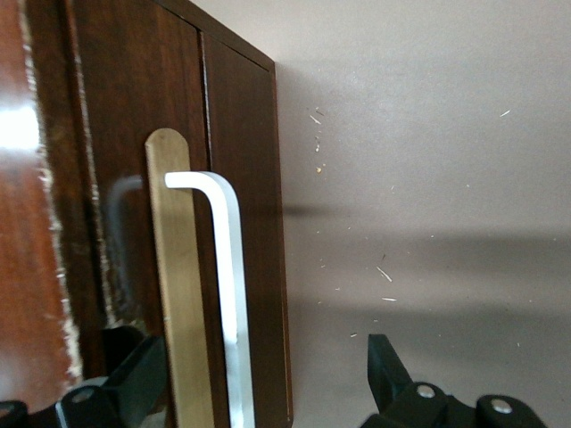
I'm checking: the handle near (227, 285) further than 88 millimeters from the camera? yes
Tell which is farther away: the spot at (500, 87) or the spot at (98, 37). Probably the spot at (500, 87).
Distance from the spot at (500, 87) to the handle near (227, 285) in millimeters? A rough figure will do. I'd say 231 millimeters.
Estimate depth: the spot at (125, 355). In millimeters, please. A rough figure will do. Depth: 142 millimeters.
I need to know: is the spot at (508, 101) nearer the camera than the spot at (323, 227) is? yes
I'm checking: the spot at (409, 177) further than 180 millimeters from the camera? yes
